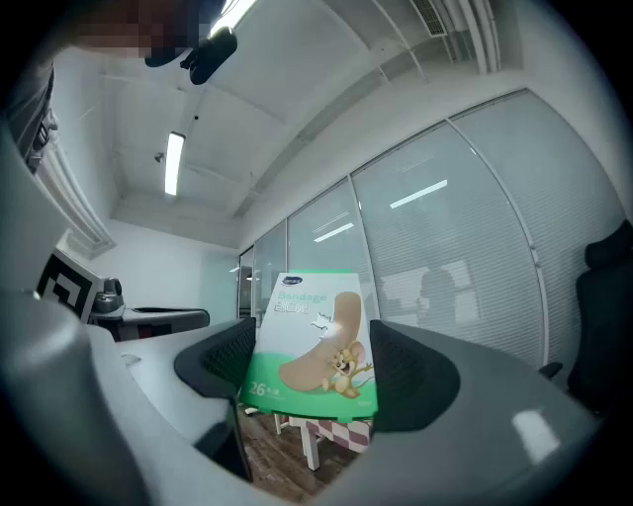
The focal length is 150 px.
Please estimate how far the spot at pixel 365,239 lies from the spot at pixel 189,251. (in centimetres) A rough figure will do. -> ~325 cm
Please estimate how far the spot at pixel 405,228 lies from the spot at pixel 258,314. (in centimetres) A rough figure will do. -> ~220 cm
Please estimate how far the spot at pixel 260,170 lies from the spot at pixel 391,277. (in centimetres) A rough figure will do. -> ~247 cm
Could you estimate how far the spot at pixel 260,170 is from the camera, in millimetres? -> ~2251 mm
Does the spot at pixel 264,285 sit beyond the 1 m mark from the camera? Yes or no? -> yes
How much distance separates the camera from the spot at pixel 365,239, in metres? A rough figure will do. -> ~1.17 m
